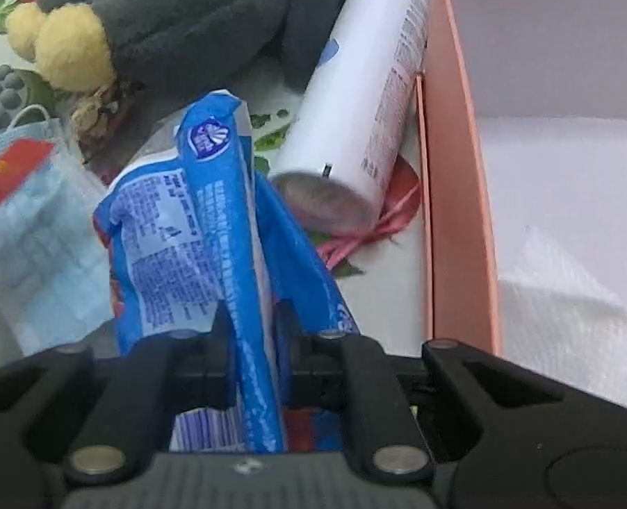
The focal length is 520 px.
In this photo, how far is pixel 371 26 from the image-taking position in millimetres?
279

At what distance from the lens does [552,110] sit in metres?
0.295

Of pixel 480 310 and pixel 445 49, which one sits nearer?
pixel 480 310

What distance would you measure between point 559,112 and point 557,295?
15.9cm

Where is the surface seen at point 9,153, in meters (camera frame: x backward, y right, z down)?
(-0.223, -0.152, -0.048)

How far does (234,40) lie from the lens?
10.58 inches

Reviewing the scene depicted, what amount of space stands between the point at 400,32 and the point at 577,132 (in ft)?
0.430

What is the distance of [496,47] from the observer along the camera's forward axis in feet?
0.839

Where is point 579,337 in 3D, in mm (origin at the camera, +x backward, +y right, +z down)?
(-187, 107, 36)

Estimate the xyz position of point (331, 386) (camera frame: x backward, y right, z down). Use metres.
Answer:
(-0.095, 0.004, 0.025)

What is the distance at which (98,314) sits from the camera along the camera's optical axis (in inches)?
9.33

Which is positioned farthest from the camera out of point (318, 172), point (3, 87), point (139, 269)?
point (3, 87)

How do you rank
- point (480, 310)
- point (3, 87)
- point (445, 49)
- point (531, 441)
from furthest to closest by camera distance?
point (3, 87) → point (445, 49) → point (480, 310) → point (531, 441)

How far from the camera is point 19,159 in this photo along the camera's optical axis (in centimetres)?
21.9

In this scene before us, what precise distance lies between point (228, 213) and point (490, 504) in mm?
101

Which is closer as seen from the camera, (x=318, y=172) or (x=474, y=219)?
(x=474, y=219)

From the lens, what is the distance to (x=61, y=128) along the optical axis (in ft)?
1.062

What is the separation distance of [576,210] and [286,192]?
168mm

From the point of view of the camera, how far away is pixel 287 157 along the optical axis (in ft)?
0.806

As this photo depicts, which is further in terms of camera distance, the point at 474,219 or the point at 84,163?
the point at 84,163

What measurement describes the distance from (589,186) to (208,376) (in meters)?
0.269

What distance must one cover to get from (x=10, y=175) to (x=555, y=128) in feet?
1.029

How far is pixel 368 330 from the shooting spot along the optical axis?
255 mm
